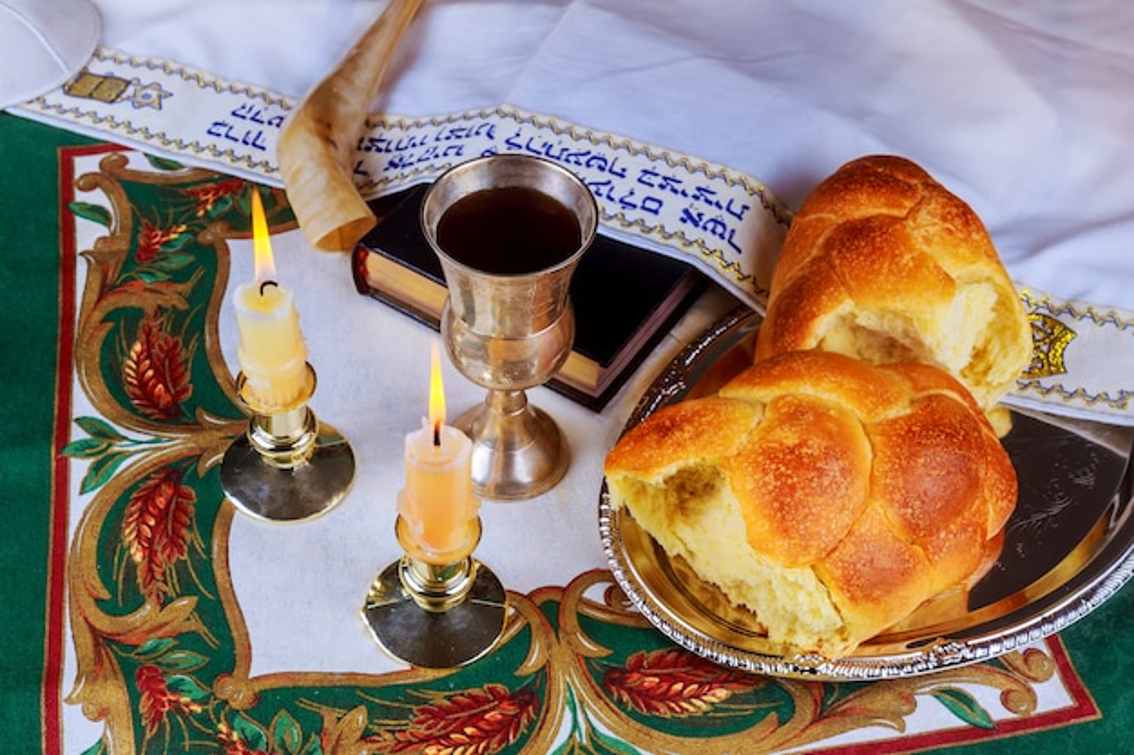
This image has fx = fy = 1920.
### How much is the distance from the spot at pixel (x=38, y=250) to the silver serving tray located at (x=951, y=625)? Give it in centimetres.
47.6

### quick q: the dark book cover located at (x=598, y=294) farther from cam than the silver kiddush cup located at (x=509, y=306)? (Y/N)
Y.

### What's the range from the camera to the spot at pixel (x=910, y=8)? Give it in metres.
1.023

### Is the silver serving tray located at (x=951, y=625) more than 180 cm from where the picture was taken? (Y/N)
N.

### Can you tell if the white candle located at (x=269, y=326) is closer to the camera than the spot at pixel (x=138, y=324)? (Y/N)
Y.

